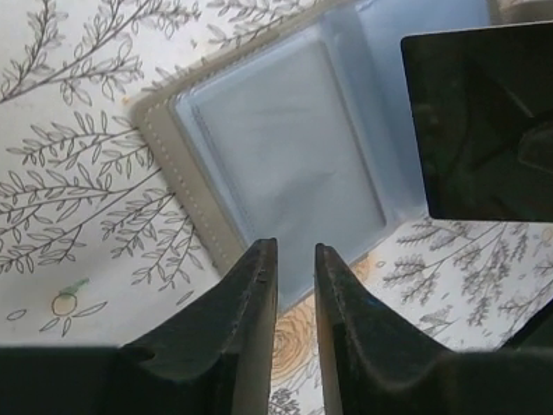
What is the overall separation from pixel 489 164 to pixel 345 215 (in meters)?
0.065

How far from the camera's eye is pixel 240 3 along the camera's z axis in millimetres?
187

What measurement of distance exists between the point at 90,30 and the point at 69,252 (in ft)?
0.237

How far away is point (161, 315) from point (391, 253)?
0.108 metres

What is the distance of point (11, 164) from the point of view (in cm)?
17.0

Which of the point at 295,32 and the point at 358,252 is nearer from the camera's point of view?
the point at 295,32

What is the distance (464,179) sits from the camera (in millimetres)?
202

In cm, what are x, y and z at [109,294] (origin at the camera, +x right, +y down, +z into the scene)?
(-5.9, 3.0, 19.6)

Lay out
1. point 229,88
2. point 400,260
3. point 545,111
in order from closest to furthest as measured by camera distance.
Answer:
point 545,111 < point 229,88 < point 400,260

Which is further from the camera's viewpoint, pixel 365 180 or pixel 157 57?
pixel 365 180

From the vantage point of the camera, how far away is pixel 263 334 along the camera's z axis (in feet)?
0.334

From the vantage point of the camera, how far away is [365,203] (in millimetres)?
236

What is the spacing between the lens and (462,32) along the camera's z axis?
0.542 feet

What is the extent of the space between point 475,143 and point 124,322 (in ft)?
0.463

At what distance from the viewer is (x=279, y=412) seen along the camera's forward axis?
9.83 inches

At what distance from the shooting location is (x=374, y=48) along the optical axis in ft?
0.674

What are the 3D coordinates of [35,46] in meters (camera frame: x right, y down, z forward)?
(-0.071, -0.048, 0.163)

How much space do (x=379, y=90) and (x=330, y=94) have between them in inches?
0.77

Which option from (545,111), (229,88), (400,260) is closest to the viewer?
(545,111)

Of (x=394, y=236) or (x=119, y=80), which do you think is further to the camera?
(x=394, y=236)

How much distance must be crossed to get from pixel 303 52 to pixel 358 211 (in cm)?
7.3

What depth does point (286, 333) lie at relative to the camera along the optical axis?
0.238 m

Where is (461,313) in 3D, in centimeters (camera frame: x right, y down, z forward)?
(9.9, 5.7, 28.9)
